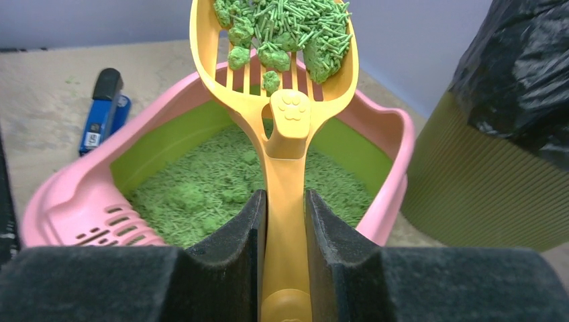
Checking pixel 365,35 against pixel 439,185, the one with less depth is pixel 439,185.
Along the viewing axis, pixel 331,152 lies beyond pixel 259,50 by twenty-seven centimetres.
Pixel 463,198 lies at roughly thirty-five centimetres from the camera.
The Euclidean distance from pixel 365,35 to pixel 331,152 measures forty-six centimetres.
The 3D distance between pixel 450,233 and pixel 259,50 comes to thirty-six centimetres.
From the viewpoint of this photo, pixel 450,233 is forty centimetres away.
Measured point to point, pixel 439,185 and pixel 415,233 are nine centimetres apart.
